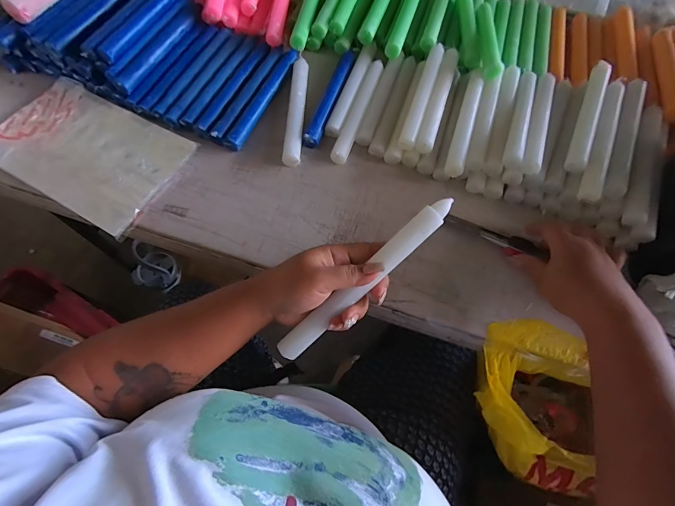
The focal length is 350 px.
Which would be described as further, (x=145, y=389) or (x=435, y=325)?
(x=435, y=325)

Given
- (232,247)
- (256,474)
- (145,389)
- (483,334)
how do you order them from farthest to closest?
(232,247)
(483,334)
(145,389)
(256,474)

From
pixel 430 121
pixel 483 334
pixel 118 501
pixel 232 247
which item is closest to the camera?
pixel 118 501

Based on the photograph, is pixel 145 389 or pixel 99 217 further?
pixel 99 217

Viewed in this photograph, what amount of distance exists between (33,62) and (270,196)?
42.9 cm

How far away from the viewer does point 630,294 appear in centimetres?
30.6

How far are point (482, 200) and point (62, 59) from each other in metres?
0.609

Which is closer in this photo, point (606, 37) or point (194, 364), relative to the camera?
point (194, 364)

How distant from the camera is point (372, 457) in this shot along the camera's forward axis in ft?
0.842

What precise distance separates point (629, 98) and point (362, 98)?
347 millimetres

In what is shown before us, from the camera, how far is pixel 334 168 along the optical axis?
18.25 inches

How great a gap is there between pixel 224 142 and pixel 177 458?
0.371m

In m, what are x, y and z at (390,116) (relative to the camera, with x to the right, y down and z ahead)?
(0.072, -0.187, 0.483)

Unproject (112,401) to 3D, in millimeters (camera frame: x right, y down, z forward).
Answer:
(-191, 126, 299)

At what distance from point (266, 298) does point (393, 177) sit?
0.244 metres

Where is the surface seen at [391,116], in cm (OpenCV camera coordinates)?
(7.4, -18.6, 48.3)

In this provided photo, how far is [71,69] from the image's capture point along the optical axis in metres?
0.512

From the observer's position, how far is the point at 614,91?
0.466 metres

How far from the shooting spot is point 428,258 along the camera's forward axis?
0.413 m

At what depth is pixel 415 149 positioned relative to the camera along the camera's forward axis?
1.473 ft

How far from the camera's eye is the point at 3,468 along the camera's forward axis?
202 mm

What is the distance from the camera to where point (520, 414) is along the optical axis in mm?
401

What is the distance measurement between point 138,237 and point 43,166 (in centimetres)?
16.8
